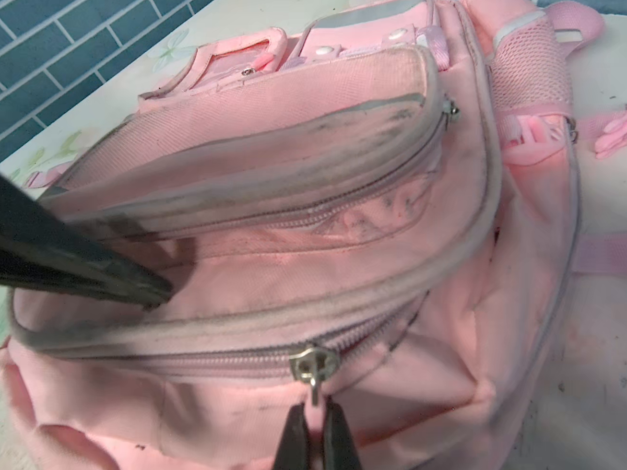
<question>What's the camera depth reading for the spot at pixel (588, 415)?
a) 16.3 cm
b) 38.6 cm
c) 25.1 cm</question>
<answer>a</answer>
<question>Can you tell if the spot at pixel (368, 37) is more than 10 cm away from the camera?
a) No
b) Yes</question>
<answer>b</answer>
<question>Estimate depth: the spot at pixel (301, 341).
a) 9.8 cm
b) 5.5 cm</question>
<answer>a</answer>
